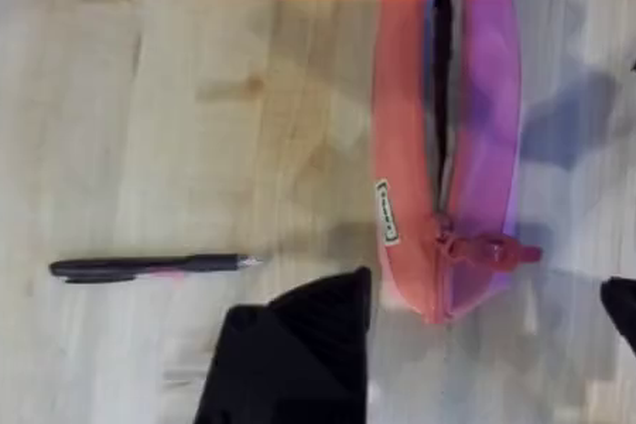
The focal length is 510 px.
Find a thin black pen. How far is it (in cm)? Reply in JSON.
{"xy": [151, 265], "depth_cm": 33.9}
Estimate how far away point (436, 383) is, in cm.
32.9
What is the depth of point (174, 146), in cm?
34.9
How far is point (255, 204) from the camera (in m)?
0.343
